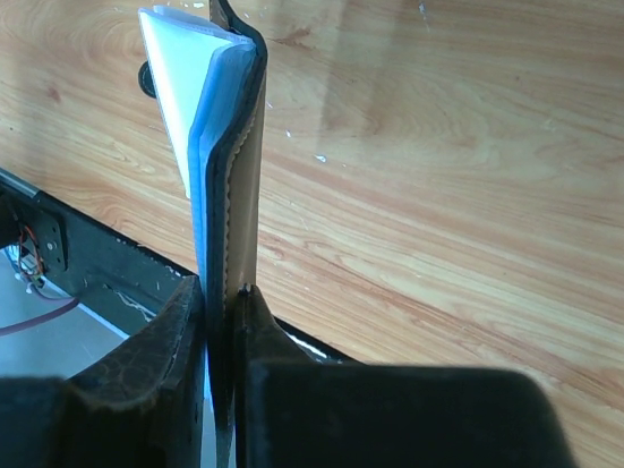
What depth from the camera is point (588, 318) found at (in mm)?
262

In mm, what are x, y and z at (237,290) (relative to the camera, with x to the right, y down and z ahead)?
(-19, 14, 120)

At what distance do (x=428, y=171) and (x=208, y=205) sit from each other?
190mm

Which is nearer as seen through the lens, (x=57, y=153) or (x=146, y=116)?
(x=146, y=116)

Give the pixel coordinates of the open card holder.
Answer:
(231, 177)

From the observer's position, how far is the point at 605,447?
28.6 centimetres

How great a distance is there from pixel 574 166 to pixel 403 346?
14.9 centimetres

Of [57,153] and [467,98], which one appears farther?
[57,153]

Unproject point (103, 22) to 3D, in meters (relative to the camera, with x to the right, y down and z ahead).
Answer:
(-0.157, -0.161, 0.347)

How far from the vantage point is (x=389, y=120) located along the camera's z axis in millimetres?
270

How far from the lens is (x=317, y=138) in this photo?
29.6 cm

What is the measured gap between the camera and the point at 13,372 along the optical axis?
2.538 feet

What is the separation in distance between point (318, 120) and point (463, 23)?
9.2 centimetres

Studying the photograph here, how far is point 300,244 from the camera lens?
336 mm

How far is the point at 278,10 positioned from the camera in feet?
0.904

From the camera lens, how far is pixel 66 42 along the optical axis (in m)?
0.377

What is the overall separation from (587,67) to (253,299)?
0.184 meters

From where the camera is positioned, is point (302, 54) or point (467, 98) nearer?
point (467, 98)
